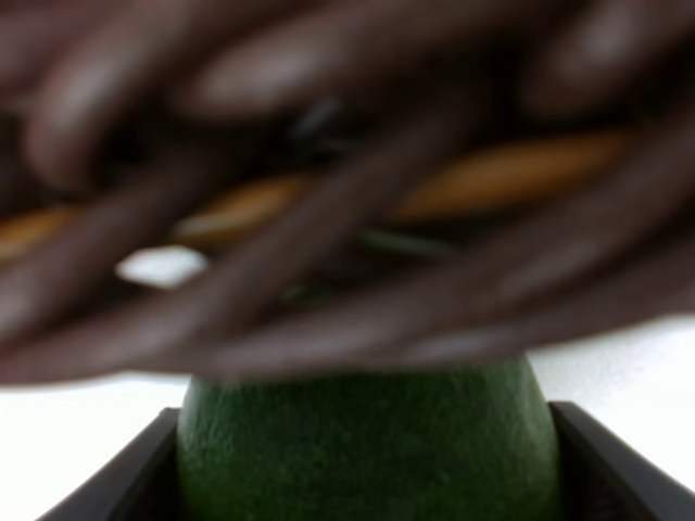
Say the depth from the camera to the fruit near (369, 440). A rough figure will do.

85 mm

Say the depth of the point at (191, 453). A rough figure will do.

92 mm

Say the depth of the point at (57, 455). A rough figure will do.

157 mm

